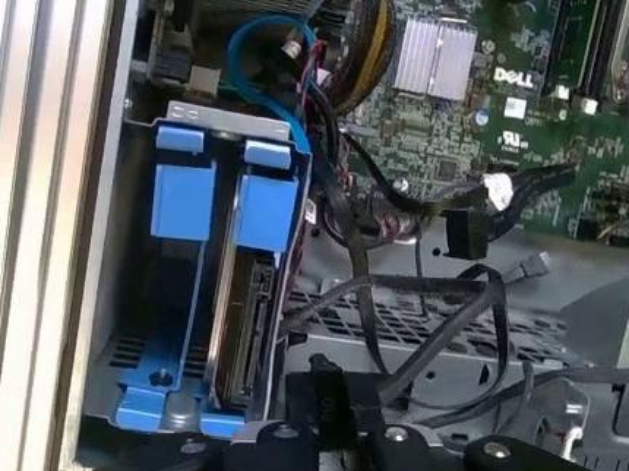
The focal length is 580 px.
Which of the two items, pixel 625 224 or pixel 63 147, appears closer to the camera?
pixel 63 147

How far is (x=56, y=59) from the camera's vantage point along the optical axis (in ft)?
1.095

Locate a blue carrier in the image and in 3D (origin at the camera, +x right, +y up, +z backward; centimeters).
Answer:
(180, 183), at (-4.8, 1.9, -20.4)

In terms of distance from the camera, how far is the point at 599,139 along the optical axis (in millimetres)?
374

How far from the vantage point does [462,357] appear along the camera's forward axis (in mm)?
297

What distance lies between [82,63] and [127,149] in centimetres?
15.9

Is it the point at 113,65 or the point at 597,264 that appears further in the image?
the point at 597,264

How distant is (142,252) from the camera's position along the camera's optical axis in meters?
0.339

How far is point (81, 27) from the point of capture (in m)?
0.333

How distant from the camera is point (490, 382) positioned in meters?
0.297

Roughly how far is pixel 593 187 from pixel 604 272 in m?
0.062

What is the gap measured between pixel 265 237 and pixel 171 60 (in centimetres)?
7.5

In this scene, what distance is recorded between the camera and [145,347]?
11.08 inches

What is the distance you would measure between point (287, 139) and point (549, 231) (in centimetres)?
23.8

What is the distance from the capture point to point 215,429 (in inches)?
8.44

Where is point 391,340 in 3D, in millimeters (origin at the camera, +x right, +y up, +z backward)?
(39, -54, -304)

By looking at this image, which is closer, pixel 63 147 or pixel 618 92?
pixel 63 147

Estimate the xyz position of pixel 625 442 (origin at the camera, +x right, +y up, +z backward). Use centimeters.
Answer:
(16.5, -11.0, -31.8)

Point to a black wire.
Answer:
(451, 283)
